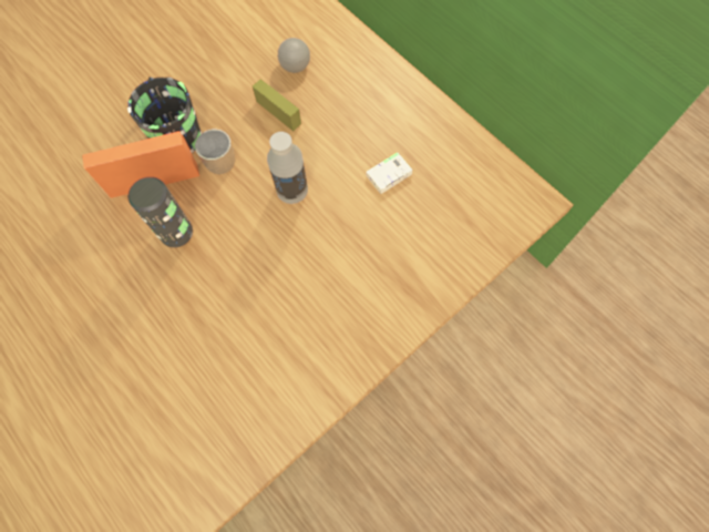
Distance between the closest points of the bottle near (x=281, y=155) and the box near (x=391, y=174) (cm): 9.6
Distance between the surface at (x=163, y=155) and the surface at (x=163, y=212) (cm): 11.9
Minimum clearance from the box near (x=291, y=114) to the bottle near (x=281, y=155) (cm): 8.3
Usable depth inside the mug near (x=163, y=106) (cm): 9.4
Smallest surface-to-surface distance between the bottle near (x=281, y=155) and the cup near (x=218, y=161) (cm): 7.8
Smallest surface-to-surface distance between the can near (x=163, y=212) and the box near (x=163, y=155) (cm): 6.4
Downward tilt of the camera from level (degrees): 69
